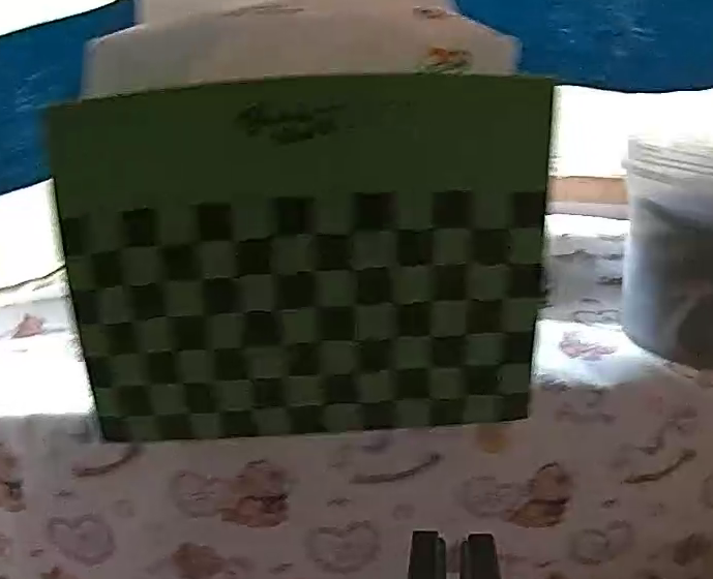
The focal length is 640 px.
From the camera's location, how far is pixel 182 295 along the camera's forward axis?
215mm

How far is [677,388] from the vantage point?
0.263 metres

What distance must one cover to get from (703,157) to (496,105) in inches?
4.59

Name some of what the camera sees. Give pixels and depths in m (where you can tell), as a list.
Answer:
- clear plastic cup [711, 261]
- raised ledge [344, 504]: 0.277 m
- green checkered box [307, 261]: 0.213 m

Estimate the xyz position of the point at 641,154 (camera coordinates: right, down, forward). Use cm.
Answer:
(13.0, -6.7, 27.3)

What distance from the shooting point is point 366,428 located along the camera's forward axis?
0.239m

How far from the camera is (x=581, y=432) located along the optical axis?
10.53 inches

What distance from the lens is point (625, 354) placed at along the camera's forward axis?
0.931 ft

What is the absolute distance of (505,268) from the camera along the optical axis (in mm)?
217

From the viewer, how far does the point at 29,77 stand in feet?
0.713

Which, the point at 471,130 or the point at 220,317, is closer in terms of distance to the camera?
the point at 471,130

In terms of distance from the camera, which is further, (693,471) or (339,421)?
(693,471)

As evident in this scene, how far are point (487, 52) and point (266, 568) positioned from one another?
0.247 meters

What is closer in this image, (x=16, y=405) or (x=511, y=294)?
(x=511, y=294)

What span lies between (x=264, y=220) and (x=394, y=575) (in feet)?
0.625

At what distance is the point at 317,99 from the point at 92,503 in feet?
0.678

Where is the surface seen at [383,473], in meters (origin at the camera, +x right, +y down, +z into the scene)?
(0.011, 0.080, 0.270)

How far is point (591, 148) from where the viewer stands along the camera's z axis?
31.5 centimetres
